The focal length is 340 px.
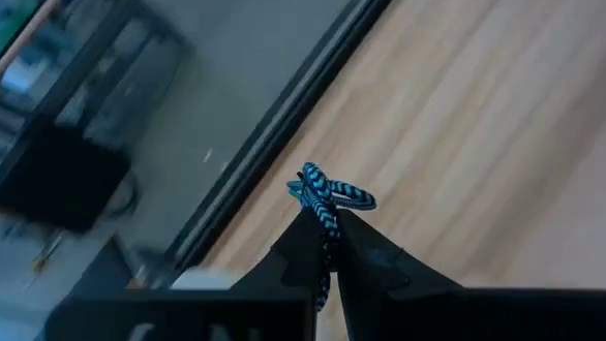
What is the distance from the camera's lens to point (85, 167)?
2051 millimetres

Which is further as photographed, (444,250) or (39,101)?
(39,101)

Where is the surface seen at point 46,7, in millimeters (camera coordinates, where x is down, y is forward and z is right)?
(-1060, 2131, -1672)

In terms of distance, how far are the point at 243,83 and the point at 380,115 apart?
176.0 cm

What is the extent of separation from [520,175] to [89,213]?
7.868ft

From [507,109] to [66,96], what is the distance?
2.588 meters

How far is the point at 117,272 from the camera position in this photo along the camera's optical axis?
1.835 m

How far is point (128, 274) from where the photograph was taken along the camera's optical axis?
178.1cm

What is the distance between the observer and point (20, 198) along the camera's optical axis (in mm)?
1805

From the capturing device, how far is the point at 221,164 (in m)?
1.793

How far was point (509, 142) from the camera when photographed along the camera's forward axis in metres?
0.302

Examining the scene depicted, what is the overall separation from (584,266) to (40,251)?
3025mm

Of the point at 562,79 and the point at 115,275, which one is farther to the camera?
the point at 115,275

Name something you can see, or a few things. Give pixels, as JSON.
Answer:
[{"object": "teal cable", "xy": [326, 195]}]

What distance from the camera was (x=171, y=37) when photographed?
8.865 feet

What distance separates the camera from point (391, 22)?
44.0 cm

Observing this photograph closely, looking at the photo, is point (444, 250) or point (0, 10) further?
point (0, 10)

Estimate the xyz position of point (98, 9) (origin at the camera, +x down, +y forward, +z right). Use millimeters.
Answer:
(-1152, 2352, -1464)
